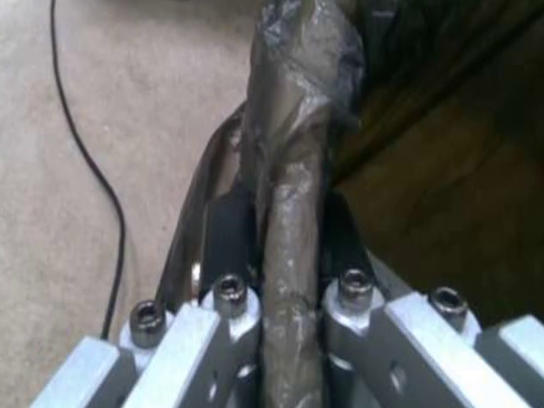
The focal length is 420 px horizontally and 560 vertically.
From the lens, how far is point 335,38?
0.127m

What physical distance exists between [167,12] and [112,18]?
9.4cm

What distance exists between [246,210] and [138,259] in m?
0.338

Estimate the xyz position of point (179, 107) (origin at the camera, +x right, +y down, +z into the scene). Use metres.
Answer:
(-0.126, -0.098, 0.565)

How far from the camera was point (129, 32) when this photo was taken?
664mm

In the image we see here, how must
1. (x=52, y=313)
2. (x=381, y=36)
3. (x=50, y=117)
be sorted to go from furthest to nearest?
(x=50, y=117) → (x=52, y=313) → (x=381, y=36)

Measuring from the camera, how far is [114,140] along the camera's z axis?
0.527m

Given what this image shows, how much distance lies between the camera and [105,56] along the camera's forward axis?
62.6 cm

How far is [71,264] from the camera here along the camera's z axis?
0.429 meters

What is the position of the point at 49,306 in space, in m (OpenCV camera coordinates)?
(-0.218, 0.076, 0.402)

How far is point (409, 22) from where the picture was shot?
0.147 metres

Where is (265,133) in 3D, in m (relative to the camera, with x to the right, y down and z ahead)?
(-0.002, -0.015, 0.124)

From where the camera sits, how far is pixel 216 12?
0.699 m

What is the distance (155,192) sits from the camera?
48.5 cm

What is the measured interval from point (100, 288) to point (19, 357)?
0.084m

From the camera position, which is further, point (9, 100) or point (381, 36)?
point (9, 100)

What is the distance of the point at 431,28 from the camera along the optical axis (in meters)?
0.155

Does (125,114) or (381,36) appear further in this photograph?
(125,114)

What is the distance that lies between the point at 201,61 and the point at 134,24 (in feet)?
0.490

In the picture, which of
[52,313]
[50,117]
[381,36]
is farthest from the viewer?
[50,117]

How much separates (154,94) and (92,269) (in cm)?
22.7

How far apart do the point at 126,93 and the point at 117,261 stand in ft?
0.730

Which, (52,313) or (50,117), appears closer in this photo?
(52,313)
